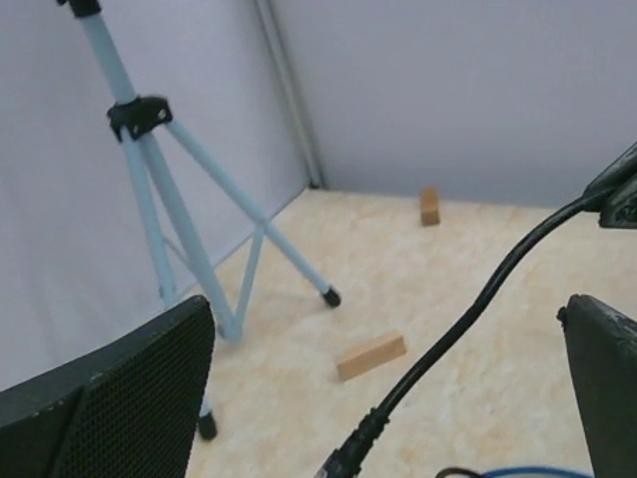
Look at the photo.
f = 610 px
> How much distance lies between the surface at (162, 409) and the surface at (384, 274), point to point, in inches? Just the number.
26.6
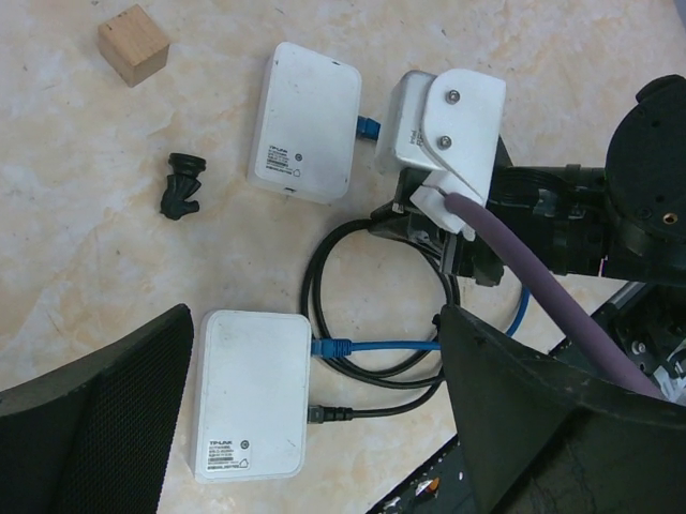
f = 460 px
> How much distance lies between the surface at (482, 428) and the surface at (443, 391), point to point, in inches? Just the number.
10.9
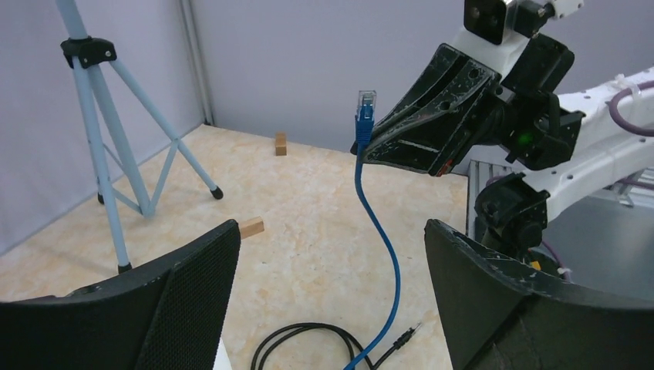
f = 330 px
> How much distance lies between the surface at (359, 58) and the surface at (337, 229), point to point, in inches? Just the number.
15.3
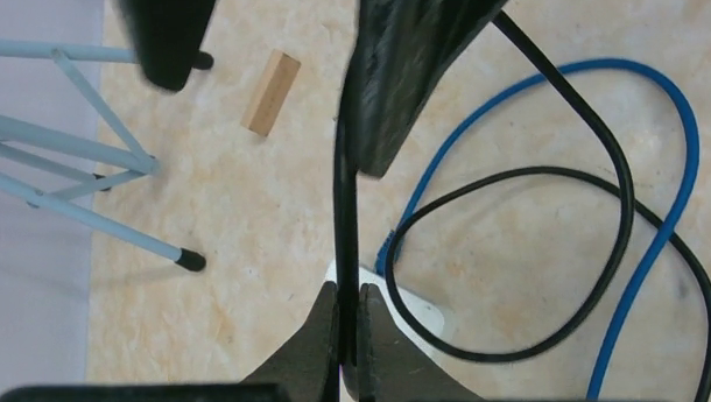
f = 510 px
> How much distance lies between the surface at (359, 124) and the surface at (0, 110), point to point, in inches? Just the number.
27.1
